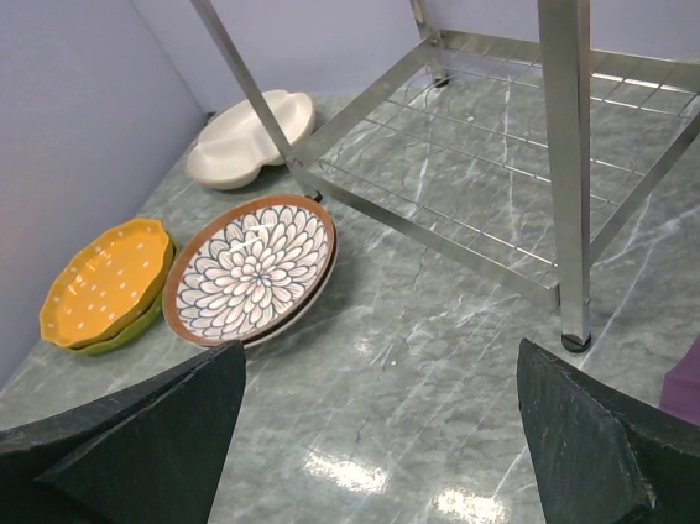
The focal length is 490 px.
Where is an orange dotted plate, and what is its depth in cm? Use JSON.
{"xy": [115, 277], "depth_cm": 62.9}
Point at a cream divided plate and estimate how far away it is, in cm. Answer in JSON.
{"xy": [228, 157], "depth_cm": 72.0}
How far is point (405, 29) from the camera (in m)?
0.68
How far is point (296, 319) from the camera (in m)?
0.47
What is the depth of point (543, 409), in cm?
11.9
